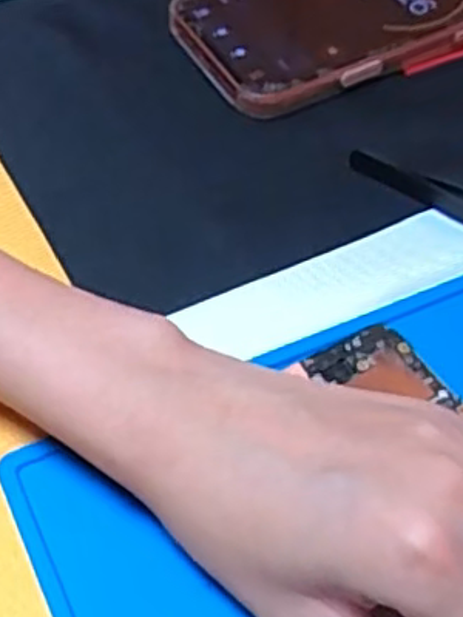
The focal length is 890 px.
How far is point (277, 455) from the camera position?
0.226m

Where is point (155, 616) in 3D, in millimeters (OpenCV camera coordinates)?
(-22, 87, 248)

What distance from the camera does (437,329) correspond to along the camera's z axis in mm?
314

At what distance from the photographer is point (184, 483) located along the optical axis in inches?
9.20

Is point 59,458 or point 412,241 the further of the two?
point 412,241

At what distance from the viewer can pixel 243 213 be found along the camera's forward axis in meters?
0.339

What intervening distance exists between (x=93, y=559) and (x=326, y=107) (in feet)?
0.706

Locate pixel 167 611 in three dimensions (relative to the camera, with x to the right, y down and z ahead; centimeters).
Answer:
(-1.8, 8.5, 24.8)

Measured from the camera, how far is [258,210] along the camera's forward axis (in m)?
0.340

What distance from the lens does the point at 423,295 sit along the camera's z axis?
1.051 ft

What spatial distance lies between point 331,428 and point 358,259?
11.2 centimetres

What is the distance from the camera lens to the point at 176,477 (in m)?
0.235

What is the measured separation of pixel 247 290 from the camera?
1.048ft

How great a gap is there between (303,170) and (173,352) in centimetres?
13.0

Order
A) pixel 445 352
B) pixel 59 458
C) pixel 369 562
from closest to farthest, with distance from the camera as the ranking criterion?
pixel 369 562 → pixel 59 458 → pixel 445 352

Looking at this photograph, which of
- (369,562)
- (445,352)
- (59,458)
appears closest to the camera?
(369,562)

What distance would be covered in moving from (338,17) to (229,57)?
0.053 m

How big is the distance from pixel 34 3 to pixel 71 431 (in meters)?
0.253

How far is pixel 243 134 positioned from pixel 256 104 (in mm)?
15

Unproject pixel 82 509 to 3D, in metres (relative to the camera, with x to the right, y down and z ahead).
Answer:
(-0.045, 0.061, 0.263)

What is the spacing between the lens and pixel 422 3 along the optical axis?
15.97 inches

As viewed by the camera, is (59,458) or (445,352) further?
(445,352)
